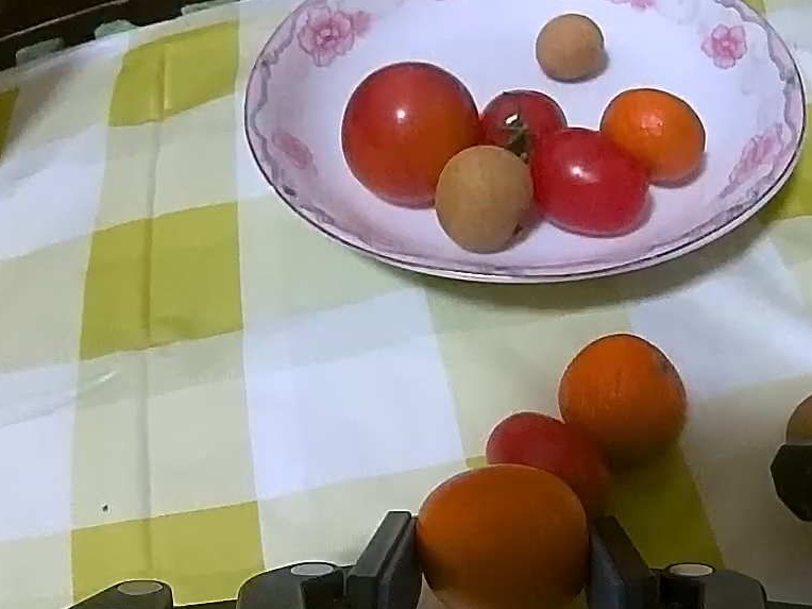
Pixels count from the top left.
(1) Which direction, left or right, must x grow across the image so that the big red tomato seen at (408, 120) gets a smaller x than the orange tomato seen at (650, 124)?
Solution: right
(2) Asked to hand over the left-hand one of the two as seen in the picture, which would you give, the orange tomato seen at (650, 124) or the brown fruit seen at (486, 182)?
Solution: the brown fruit
